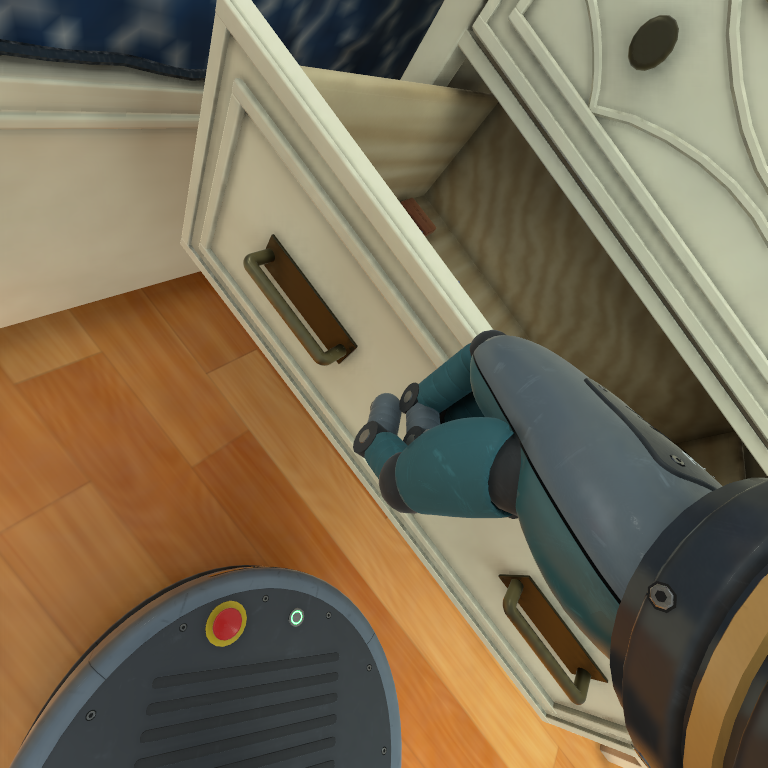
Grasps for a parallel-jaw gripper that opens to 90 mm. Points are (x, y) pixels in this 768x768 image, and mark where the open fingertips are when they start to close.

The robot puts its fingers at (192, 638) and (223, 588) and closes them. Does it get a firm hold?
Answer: No

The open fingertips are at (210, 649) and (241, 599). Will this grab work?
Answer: Yes

